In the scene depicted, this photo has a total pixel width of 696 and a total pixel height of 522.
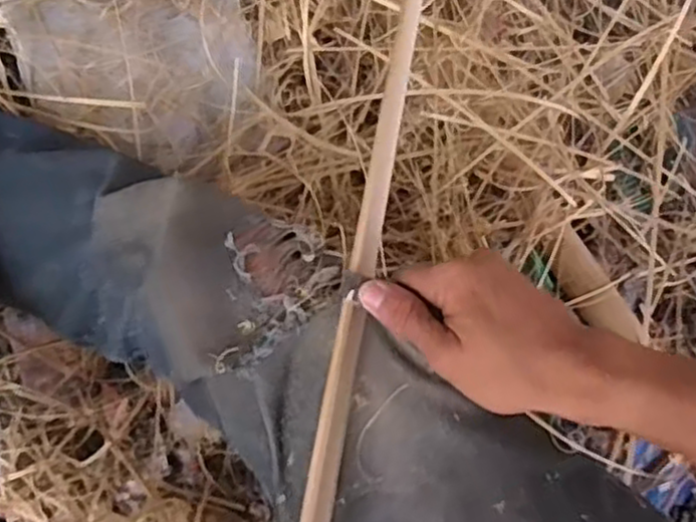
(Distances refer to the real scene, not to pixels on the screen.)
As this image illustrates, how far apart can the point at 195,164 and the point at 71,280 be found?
6.27 inches

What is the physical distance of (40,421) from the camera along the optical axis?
0.650m

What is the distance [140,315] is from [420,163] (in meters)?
0.289

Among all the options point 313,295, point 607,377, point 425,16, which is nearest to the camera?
point 607,377

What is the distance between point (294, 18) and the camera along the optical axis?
663 millimetres

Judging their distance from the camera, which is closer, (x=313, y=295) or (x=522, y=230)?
(x=313, y=295)

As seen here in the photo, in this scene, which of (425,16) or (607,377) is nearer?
(607,377)

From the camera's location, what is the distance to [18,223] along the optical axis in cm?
55.6

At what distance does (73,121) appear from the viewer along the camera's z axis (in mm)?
625

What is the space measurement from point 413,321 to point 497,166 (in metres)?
0.284

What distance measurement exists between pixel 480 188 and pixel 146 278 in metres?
0.317

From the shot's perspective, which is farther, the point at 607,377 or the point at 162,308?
the point at 162,308

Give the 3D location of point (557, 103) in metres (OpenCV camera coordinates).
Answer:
(0.192, -0.144, 0.640)

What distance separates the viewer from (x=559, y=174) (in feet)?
2.171

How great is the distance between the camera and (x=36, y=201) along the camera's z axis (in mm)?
549

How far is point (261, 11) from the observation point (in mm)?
660

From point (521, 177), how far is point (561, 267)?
0.305ft

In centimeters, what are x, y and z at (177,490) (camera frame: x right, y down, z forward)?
(-13.7, 18.3, 66.2)

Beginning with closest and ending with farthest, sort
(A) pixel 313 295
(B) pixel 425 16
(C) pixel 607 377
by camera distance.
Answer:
1. (C) pixel 607 377
2. (A) pixel 313 295
3. (B) pixel 425 16

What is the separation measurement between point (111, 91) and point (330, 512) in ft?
1.310

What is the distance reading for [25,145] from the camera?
573 mm

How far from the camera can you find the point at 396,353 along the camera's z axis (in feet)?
1.494

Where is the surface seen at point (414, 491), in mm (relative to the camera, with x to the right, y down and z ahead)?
(39, 123, 426)
